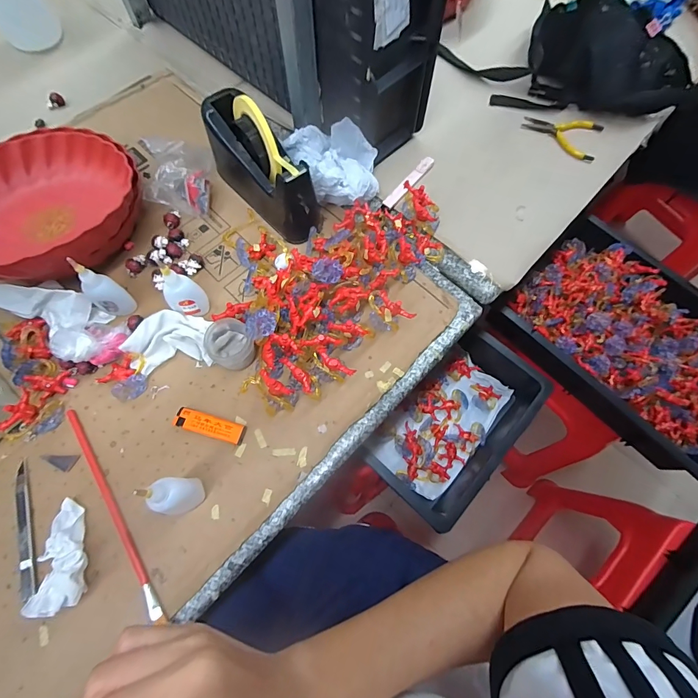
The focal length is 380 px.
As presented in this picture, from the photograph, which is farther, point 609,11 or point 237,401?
point 609,11

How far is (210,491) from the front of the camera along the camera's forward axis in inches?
16.42

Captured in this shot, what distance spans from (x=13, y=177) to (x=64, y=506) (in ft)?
1.53

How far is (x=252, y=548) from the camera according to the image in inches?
16.03

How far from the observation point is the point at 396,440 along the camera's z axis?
666 millimetres

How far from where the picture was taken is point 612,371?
0.70 metres

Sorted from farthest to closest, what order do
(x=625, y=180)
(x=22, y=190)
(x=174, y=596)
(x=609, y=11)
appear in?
(x=625, y=180) > (x=609, y=11) > (x=22, y=190) > (x=174, y=596)

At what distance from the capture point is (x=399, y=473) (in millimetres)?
663

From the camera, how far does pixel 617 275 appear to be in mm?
740

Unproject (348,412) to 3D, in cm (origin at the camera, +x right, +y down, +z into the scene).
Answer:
(0.0, 7.5, 44.8)

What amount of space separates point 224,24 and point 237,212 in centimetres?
29.2

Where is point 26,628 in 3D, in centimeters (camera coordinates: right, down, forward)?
(-32.4, 28.1, 37.7)

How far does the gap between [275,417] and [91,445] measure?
8.48 inches

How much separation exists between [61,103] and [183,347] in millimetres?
554

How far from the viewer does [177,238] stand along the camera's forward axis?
53.0 cm

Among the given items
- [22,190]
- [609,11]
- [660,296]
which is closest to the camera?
[22,190]

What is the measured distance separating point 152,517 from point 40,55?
90.3 centimetres

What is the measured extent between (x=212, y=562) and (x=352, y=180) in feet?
1.60

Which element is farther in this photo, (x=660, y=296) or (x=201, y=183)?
(x=660, y=296)

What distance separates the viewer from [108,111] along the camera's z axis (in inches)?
25.35

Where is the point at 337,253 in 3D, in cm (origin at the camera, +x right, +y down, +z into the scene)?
(-1.5, -12.4, 48.7)

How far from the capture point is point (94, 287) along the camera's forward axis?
1.439ft

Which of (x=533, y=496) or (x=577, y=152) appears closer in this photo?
(x=577, y=152)
